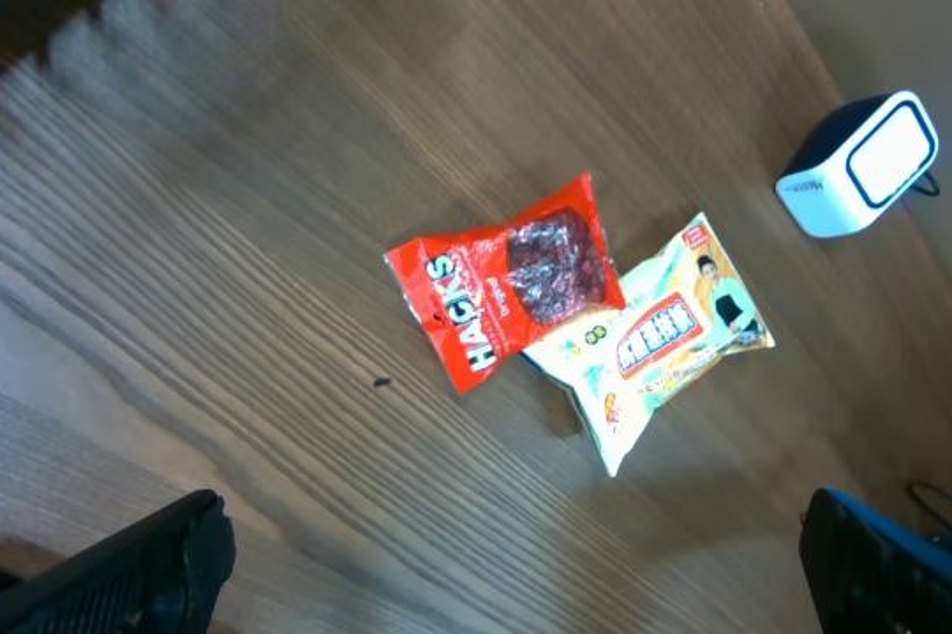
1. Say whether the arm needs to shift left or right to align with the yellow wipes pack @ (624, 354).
right
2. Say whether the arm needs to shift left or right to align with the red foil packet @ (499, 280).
left
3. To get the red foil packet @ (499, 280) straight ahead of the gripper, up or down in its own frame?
down
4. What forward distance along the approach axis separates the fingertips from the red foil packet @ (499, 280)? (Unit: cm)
30.8 centimetres
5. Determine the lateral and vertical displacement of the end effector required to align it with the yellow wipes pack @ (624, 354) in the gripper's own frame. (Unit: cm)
right: 8.7 centimetres and down: 16.1 centimetres
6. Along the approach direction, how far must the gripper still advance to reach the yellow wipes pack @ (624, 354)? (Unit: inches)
13.3 inches
